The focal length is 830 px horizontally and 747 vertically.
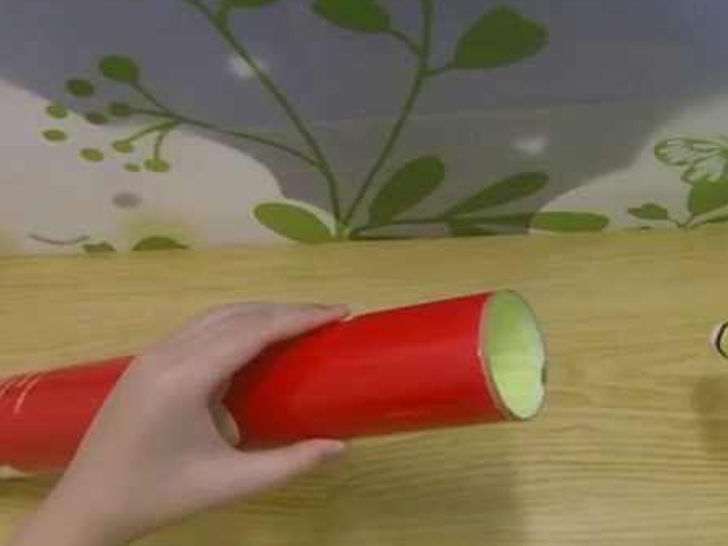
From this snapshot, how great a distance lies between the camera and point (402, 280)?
67.5 centimetres

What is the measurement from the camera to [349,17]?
480mm

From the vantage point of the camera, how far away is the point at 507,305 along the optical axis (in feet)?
1.28

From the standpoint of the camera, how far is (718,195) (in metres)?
0.62

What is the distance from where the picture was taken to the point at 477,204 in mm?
642

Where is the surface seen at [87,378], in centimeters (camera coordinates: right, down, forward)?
(-15.4, 6.3, 53.2)

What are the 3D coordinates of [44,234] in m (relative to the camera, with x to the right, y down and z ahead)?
(-0.246, -0.039, 0.713)

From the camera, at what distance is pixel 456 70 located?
1.678 ft

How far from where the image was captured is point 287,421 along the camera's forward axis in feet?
1.41

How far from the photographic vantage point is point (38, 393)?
21.04 inches

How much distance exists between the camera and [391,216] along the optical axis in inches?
26.09

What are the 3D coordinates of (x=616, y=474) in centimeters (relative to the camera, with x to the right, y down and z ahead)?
(16.3, 14.4, 53.9)
